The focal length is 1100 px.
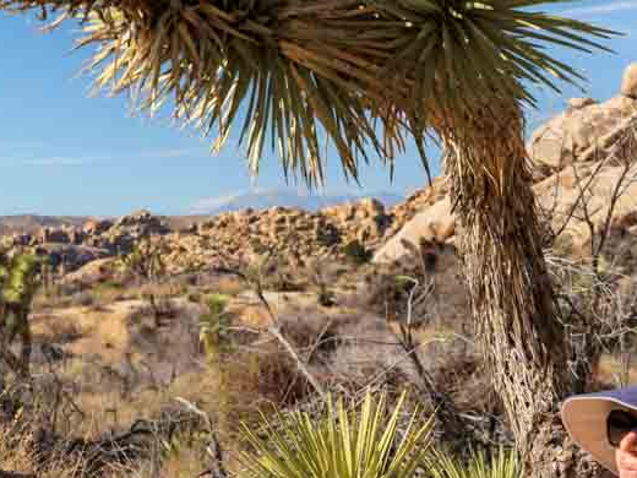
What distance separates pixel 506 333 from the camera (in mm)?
3960

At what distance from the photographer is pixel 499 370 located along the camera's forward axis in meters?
4.03

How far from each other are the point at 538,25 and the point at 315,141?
2.67ft

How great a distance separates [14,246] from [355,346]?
43.8 m

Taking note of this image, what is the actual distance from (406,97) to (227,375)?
32.2ft

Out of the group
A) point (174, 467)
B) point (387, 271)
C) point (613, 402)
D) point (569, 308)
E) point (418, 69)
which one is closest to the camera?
point (613, 402)

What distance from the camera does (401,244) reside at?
31.3 meters

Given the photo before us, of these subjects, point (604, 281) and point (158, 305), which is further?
point (158, 305)

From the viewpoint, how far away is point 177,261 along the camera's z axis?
45236mm

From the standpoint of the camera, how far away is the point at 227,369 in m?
13.3

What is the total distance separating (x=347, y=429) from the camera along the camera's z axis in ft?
12.3

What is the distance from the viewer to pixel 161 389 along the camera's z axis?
53.6 feet

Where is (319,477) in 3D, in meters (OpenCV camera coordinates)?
(0.00, 0.82, 3.73)

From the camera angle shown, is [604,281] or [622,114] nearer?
[604,281]

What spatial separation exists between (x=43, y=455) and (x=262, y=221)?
47.4 metres

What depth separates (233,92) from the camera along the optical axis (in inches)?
133

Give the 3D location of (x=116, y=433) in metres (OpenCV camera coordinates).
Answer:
(-2.19, 2.12, 11.99)

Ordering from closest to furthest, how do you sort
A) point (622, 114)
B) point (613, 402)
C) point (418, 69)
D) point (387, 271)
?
point (613, 402), point (418, 69), point (622, 114), point (387, 271)

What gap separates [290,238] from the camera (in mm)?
47908

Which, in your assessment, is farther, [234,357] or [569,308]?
[234,357]

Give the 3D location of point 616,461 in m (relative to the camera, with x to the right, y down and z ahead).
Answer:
(0.62, 0.46, 2.23)

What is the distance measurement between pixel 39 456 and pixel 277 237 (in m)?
40.5

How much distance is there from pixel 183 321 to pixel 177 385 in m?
9.13
